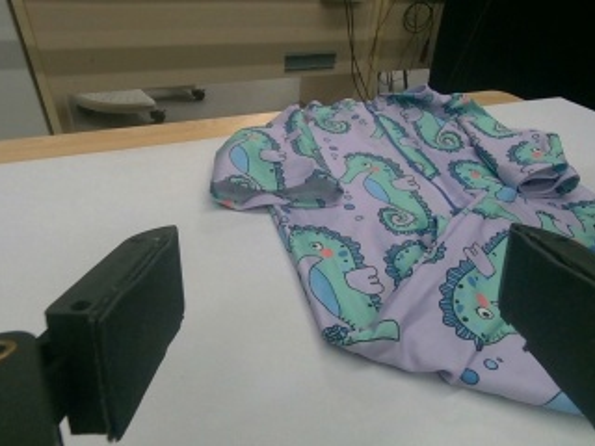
In camera coordinates, the shirt @ (406, 196) has a depth of 328 millimetres.
Measured from the camera, point (264, 393) is 185 millimetres away.
Measured from the camera, point (88, 329) is 60 millimetres away.
Measured point to point, point (88, 329) and the shirt @ (406, 196) are 296 millimetres apart.
The camera sees point (361, 378) at a depth of 194 millimetres.
The depth of point (43, 158) is 342 millimetres.
